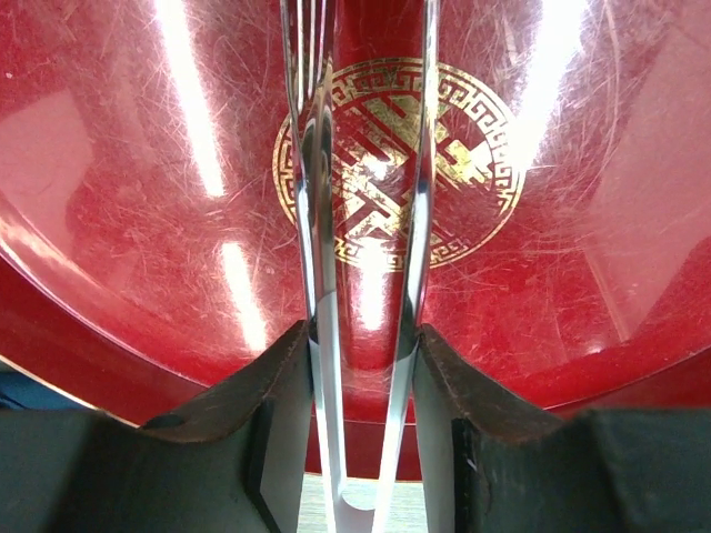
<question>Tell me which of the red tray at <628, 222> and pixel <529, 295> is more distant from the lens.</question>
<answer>Pixel <529, 295></answer>
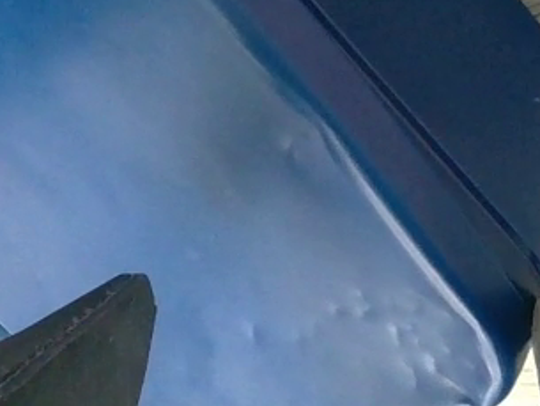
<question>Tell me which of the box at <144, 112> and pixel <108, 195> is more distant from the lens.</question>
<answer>Pixel <108, 195></answer>
